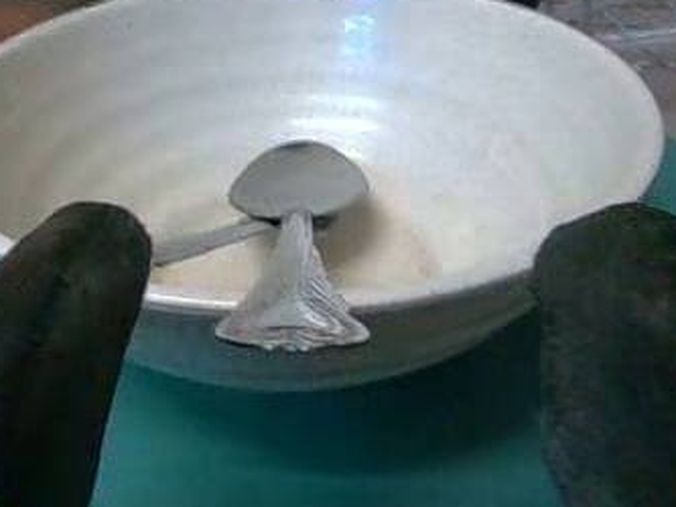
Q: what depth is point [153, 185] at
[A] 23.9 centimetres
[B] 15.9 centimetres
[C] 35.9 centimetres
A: A
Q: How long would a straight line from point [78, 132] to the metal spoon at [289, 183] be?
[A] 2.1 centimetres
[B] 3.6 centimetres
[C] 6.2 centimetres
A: C
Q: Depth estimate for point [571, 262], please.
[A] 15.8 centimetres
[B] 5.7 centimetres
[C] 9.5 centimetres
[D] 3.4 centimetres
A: C
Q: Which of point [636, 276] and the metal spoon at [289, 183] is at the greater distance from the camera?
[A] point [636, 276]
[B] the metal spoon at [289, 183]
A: B
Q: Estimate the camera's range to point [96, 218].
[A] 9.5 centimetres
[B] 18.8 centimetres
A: A
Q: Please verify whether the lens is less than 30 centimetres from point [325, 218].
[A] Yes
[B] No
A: A
